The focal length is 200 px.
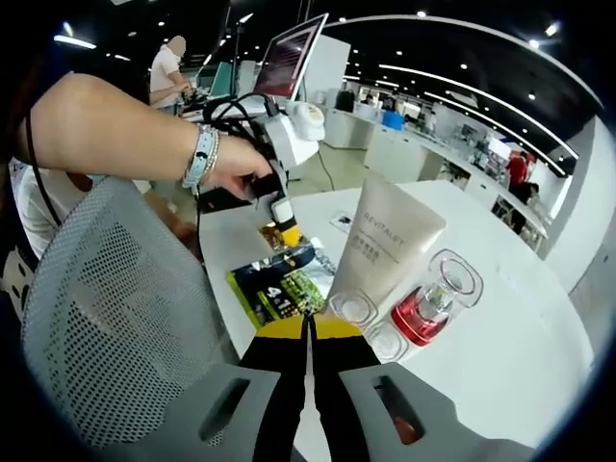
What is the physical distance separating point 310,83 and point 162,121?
4285mm

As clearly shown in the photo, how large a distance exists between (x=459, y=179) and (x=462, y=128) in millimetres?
2031

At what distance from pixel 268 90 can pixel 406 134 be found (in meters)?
2.683

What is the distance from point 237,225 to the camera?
34.3 cm

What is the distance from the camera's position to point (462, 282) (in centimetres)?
8.8

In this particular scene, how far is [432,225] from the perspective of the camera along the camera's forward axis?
9.4 cm

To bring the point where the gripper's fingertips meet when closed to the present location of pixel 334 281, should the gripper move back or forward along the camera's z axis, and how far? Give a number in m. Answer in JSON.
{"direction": "forward", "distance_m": 0.038}

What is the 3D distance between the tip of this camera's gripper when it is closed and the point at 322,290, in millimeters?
141

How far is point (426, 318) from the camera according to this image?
98 millimetres

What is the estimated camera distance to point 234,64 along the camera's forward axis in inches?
37.87

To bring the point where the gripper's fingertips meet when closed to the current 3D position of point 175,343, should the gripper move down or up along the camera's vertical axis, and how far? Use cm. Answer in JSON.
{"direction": "down", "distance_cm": 5.7}

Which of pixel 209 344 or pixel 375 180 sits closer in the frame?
pixel 375 180

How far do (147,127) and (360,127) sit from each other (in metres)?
3.877

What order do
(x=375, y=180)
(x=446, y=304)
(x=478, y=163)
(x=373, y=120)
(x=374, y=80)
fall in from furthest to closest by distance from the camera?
1. (x=374, y=80)
2. (x=478, y=163)
3. (x=373, y=120)
4. (x=375, y=180)
5. (x=446, y=304)

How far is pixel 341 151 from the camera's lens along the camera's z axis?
3.474 metres

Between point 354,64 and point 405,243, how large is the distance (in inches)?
251.23

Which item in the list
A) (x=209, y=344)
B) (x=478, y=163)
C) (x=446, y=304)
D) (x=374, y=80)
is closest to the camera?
(x=446, y=304)

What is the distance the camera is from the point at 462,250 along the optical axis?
0.405 metres

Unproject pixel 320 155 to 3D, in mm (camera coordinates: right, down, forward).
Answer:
(178, -1152, 3108)

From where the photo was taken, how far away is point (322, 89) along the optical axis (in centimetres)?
349.5

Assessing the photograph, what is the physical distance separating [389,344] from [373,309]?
0.085ft

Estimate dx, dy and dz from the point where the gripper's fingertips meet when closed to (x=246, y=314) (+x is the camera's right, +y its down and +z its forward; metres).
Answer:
(-0.086, 0.048, 0.091)

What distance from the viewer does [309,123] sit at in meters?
0.209

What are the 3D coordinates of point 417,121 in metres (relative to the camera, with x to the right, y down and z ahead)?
(2.941, -2.900, 4.465)

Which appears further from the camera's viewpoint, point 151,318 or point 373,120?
point 373,120

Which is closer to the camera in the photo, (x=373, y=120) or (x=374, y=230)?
(x=374, y=230)

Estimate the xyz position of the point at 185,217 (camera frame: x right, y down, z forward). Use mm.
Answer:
(-983, -83, 1392)
